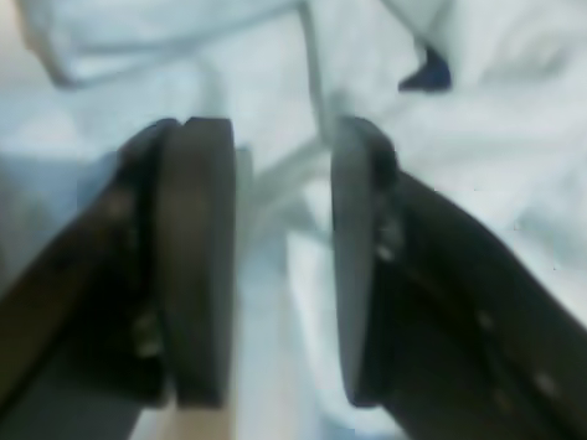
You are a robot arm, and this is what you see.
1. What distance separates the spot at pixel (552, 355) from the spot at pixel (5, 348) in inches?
approx 2.2 inches
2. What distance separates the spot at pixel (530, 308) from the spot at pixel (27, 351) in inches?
approx 2.1 inches
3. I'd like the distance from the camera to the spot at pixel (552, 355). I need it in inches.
Maybe 2.6 inches.
